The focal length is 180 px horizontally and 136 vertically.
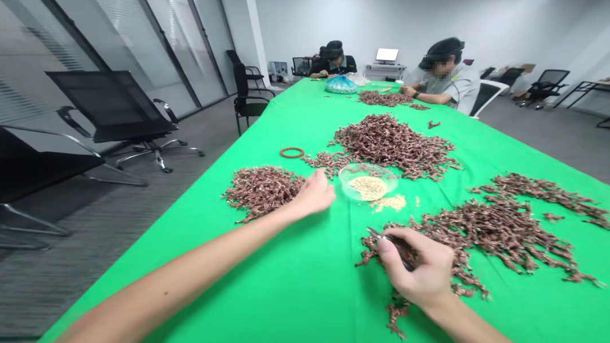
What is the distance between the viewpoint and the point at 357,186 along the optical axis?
454 mm

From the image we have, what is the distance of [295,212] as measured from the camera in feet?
0.948

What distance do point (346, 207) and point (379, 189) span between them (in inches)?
4.02

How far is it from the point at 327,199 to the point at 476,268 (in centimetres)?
30.7

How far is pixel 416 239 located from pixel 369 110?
113.5 centimetres

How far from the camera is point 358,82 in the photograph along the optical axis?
1.746 metres

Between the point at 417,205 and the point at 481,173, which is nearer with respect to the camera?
the point at 417,205

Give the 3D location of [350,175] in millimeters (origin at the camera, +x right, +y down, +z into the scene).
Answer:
(131, 18, 501)

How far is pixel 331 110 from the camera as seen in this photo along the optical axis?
3.516 ft

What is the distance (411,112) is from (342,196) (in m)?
1.018

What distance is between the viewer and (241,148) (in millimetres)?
660

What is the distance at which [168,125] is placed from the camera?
1.813m

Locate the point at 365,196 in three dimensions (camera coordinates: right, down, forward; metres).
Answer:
(0.150, 0.082, 0.424)

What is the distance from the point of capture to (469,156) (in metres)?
0.605

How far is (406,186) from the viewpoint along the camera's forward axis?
0.467 m

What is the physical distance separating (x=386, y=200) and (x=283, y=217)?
273 mm

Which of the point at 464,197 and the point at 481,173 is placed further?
the point at 481,173

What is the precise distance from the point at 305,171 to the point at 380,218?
26.8 centimetres

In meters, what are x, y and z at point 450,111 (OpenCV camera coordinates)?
(0.944, -0.512, 1.091)

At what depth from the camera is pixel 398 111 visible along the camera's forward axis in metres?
1.097
